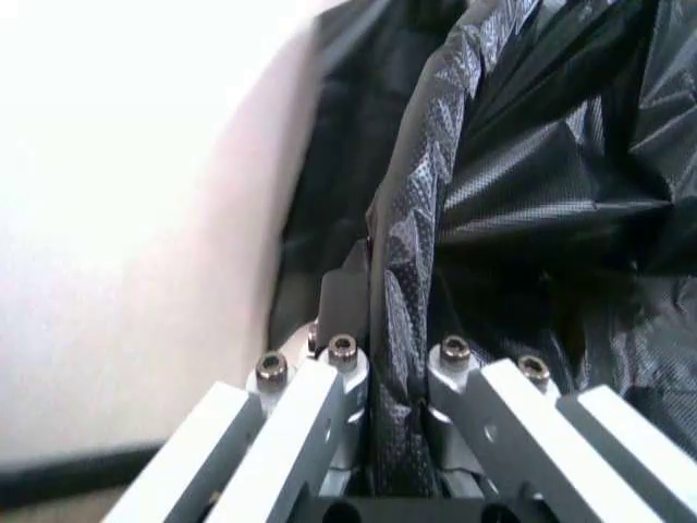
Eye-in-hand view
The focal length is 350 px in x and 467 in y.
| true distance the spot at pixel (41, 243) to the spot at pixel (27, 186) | 4.1 cm |
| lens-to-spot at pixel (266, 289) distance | 45.0 cm |
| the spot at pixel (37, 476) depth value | 40.5 cm |
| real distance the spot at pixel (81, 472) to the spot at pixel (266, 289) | 27.8 cm |
